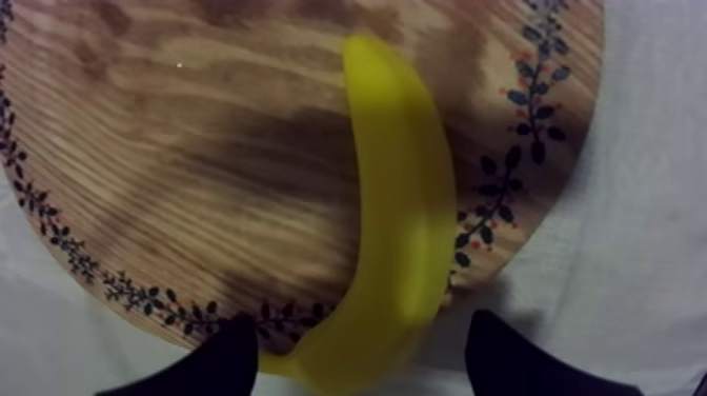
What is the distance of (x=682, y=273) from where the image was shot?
17.3cm

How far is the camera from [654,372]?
198mm

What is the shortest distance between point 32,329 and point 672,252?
1.670ft

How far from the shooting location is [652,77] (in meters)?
0.141

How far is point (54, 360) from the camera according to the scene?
29.9 centimetres

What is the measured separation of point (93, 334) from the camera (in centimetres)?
26.6

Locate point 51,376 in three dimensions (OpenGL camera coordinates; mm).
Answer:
(-323, -187, -315)

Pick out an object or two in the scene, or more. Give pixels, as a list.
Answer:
- banana (396, 211)

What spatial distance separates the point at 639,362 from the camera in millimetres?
196

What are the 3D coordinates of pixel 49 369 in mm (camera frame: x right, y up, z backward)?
(-316, -174, -309)

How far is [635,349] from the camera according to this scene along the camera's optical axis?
0.193 metres

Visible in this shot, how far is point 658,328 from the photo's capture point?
18.5cm
